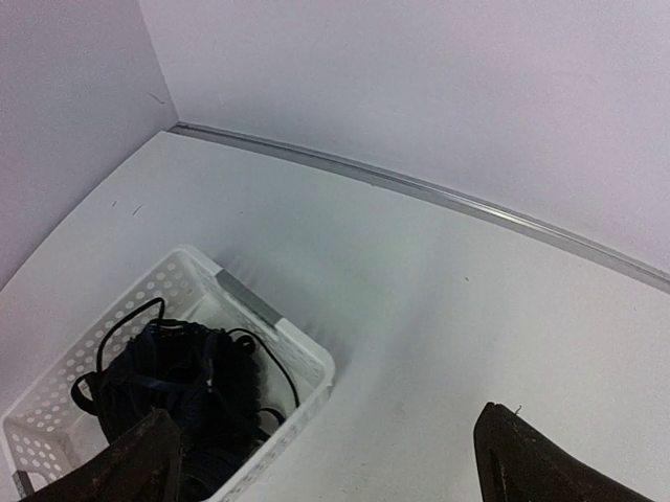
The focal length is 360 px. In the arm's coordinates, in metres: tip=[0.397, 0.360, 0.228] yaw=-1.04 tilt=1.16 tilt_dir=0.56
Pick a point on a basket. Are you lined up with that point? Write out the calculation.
Basket: at (49, 438)
Where the gripper would land, going straight down: (350, 481)
Gap right in the image: about -0.328 m
Gap up in the image: about 0.001 m
Image right, in the arm's axes = (cos(yaw), sin(yaw)) = (cos(-1.04), sin(-1.04)) = (0.506, -0.862)
Image up, in the arm's axes = (-sin(yaw), cos(yaw)) = (0.862, 0.506)
Move = gap right * image right + gap up * image up = -0.328 * (0.506, -0.862) + 0.001 * (0.862, 0.506) = (-0.165, 0.283) m
Goal = tip + move = (0.397, 0.360) + (-0.165, 0.283) = (0.232, 0.643) m
Length of the move = sqrt((-0.165)^2 + 0.283^2) = 0.328 m
Lined up (within 0.02 m)? 0.328 >= 0.02, so no
